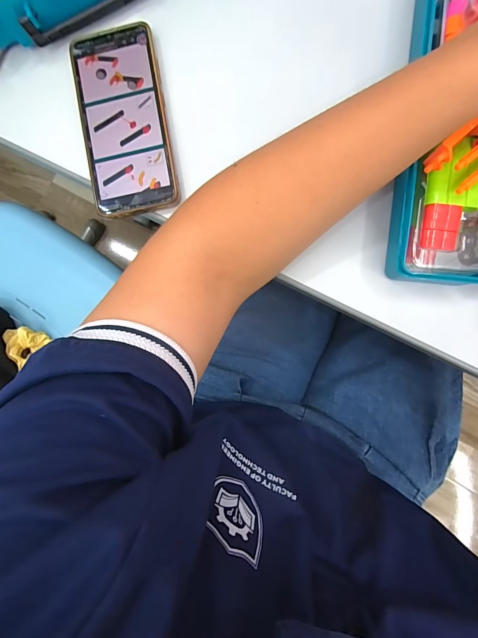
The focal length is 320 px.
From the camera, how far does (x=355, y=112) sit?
7.09 inches

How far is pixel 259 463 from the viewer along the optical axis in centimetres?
24.5

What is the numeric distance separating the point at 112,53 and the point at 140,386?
0.292m

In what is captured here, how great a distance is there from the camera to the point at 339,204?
20.4 centimetres

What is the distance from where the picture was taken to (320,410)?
0.410 meters

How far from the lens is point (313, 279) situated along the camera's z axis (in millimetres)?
274

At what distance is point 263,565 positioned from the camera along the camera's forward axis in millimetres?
180

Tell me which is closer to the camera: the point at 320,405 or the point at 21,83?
the point at 21,83

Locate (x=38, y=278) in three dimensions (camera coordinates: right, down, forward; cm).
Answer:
(-37.8, -7.6, 59.6)

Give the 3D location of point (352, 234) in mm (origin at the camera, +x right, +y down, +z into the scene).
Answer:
(98, -72, 271)

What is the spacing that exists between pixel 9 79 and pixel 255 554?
432mm

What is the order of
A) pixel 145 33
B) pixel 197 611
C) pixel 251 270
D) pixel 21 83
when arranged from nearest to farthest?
pixel 197 611, pixel 251 270, pixel 145 33, pixel 21 83

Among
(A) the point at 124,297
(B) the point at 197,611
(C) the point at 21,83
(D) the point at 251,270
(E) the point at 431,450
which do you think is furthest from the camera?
(E) the point at 431,450

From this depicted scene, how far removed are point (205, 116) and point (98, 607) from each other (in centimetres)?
32.9

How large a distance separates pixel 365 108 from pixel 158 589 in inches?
9.57

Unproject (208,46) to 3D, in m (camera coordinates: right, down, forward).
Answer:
(-0.028, -0.245, 0.284)

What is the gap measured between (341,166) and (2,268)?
63.3cm

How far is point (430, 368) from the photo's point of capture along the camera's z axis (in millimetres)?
397

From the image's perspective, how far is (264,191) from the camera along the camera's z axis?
0.634ft

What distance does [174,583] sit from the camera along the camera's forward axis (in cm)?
11.3

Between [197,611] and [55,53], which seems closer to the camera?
[197,611]

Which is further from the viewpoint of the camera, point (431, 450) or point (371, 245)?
point (431, 450)
